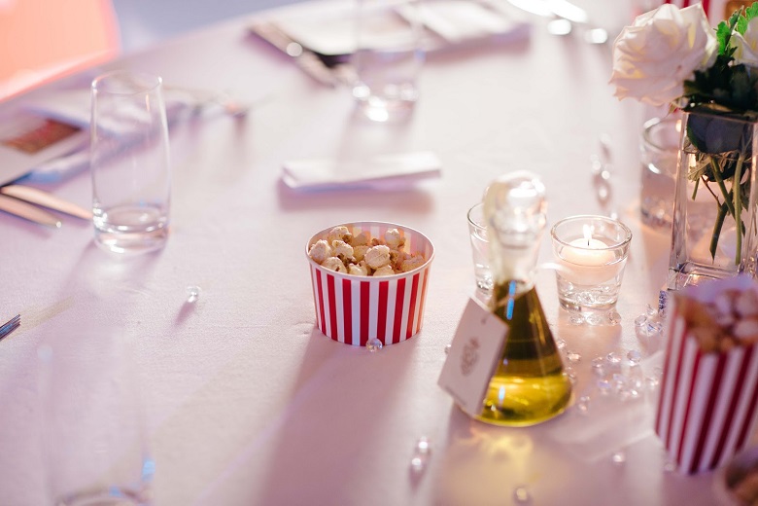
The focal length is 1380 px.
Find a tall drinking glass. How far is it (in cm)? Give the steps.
Position in the image: (129, 162)
Edge pixels: (127, 71), (133, 250)
Size in the image = √((133 − 127)² + (250 − 71)²) = 179 px
True size ≈ 14.5 cm
Distance from the camera = focal length × true size / size in the image = 1380 × 14.5 / 179 = 111.8 cm
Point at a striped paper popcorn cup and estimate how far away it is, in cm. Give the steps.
Position in the image: (371, 294)
Edge pixels: (317, 326), (433, 255)
Size in the image = √((433 − 317)² + (326 − 255)²) = 136 px
True size ≈ 9.5 cm
Distance from the camera = focal length × true size / size in the image = 1380 × 9.5 / 136 = 96.4 cm
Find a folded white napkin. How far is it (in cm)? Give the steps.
Position in the image: (361, 171)
Edge pixels: (282, 177), (439, 167)
Size in the image = √((439 − 282)² + (177 − 167)²) = 157 px
True size ≈ 14.1 cm
Distance from the camera = focal length × true size / size in the image = 1380 × 14.1 / 157 = 123.9 cm
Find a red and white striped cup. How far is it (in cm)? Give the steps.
Position in the image: (706, 399)
Edge pixels: (674, 298), (707, 469)
Size in the image = √((707 − 674)² + (469 − 298)²) = 174 px
True size ≈ 10.4 cm
Distance from the camera = focal length × true size / size in the image = 1380 × 10.4 / 174 = 82.5 cm
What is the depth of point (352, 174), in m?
1.227
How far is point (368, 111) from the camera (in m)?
1.392
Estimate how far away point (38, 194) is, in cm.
119.1
